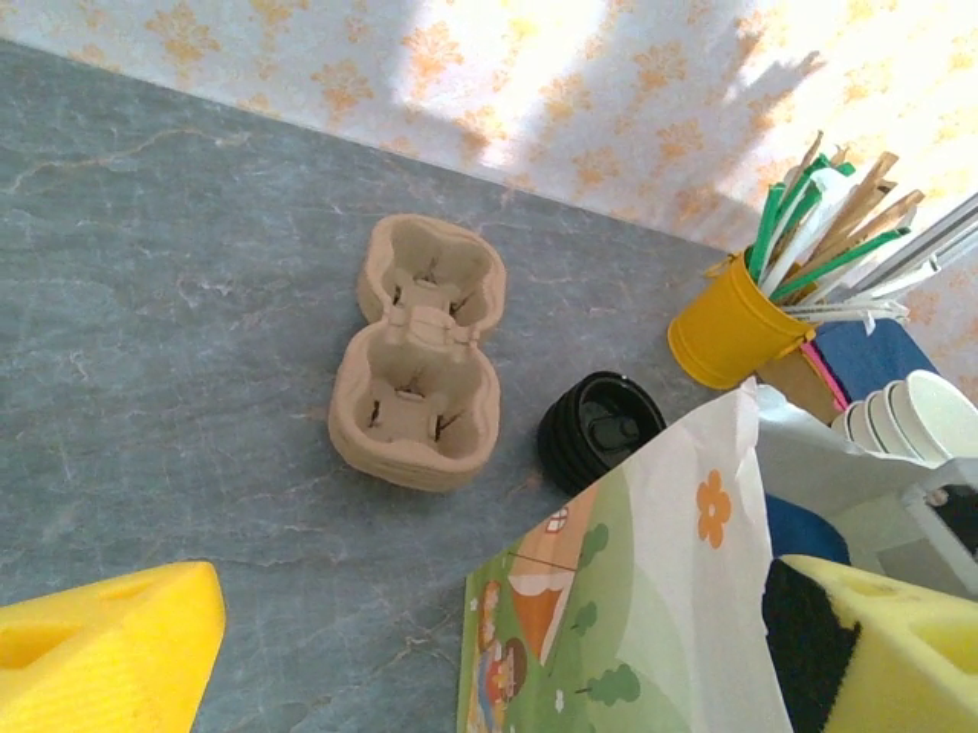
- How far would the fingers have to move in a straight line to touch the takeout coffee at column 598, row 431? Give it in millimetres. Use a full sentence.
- The takeout coffee at column 598, row 431 lies roughly 367 mm from the fingertips.
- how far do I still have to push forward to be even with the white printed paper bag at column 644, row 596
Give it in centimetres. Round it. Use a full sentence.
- Along the tool axis, the white printed paper bag at column 644, row 596 sits beyond the tool tip by 9 cm.
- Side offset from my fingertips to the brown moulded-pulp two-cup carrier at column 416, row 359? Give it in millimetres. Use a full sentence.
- The TCP must translate sideways to align with the brown moulded-pulp two-cup carrier at column 416, row 359, by 51 mm left.
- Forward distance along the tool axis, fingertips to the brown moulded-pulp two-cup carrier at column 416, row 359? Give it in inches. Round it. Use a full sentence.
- The forward offset of the brown moulded-pulp two-cup carrier at column 416, row 359 from the gripper's fingertips along the gripper's axis is 12 in.
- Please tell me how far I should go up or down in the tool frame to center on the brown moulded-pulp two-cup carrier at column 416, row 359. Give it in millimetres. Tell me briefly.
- Move 103 mm down.
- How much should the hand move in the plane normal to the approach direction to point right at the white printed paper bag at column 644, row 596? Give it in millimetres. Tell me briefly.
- Shift 57 mm right and 99 mm down.
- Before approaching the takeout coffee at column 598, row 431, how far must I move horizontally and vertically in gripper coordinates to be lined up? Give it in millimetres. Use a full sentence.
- It's 81 mm right and 167 mm down in the gripper's frame.
